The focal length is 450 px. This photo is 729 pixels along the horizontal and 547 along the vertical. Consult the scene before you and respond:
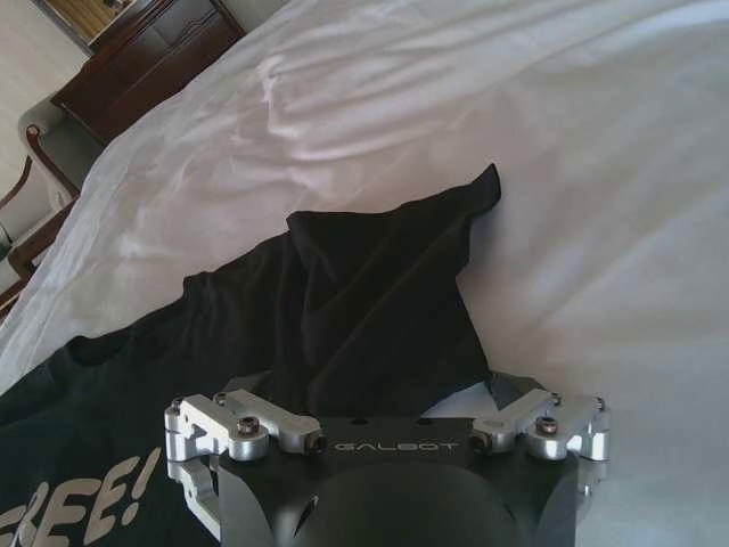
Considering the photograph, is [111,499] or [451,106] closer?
[111,499]

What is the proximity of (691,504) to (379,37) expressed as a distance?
1.946 feet

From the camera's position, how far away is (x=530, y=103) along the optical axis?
0.32 meters

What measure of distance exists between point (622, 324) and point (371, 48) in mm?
501

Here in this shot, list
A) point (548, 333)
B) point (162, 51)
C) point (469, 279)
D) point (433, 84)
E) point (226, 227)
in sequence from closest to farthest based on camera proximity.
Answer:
1. point (548, 333)
2. point (469, 279)
3. point (433, 84)
4. point (226, 227)
5. point (162, 51)

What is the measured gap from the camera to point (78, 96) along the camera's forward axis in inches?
103.21

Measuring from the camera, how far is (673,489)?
0.16 metres

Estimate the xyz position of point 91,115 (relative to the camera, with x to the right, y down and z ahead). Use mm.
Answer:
(-1632, -976, 2693)

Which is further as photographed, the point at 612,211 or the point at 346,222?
the point at 346,222

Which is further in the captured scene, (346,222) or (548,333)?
(346,222)

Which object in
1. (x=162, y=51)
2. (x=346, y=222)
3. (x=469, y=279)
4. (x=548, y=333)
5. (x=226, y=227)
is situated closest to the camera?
(x=548, y=333)

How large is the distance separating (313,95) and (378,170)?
25.1 cm

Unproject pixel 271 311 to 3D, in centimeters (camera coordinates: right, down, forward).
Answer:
(-6.8, 2.8, 34.7)

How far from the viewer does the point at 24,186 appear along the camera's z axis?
314.7 centimetres

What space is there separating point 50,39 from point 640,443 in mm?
3674

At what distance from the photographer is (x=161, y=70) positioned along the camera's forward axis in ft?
8.64

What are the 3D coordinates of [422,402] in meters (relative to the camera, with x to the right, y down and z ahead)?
(0.032, 0.065, 0.228)

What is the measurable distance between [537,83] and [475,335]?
0.671 feet

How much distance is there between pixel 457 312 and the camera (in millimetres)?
248

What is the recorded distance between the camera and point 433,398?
0.743 ft

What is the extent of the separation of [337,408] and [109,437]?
0.23 metres

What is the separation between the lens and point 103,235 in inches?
29.23

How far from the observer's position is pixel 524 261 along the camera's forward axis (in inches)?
9.58
